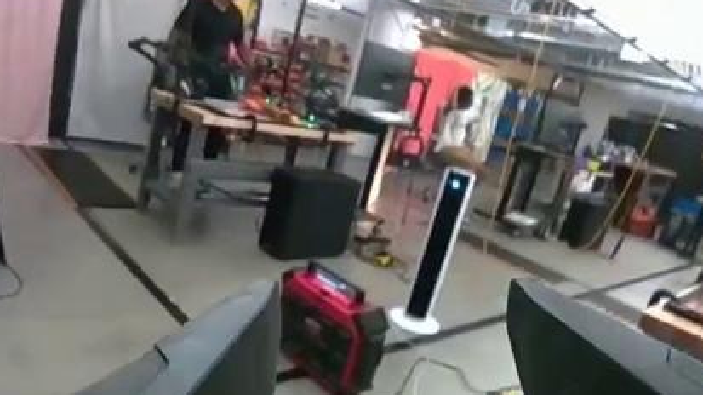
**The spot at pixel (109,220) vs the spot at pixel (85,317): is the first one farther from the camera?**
yes

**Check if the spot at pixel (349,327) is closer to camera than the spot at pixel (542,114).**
yes

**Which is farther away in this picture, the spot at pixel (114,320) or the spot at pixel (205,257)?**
the spot at pixel (205,257)

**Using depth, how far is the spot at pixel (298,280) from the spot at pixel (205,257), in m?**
1.15 meters

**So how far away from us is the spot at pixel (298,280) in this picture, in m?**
2.46 meters

